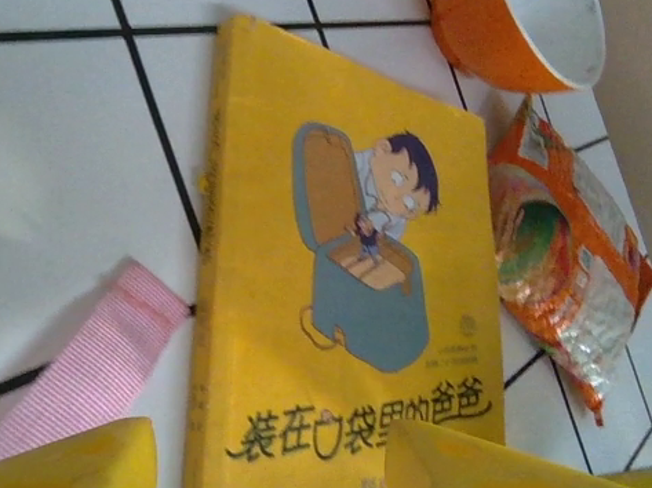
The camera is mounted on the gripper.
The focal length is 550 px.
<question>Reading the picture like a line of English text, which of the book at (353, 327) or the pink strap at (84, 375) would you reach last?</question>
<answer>the book</answer>
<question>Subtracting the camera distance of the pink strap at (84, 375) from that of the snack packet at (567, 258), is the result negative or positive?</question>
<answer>positive</answer>
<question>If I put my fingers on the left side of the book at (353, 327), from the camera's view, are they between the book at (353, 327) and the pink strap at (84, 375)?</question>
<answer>yes</answer>
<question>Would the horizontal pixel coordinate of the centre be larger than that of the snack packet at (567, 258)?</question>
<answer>no</answer>
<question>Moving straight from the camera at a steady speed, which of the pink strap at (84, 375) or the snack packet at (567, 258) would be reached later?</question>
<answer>the snack packet</answer>
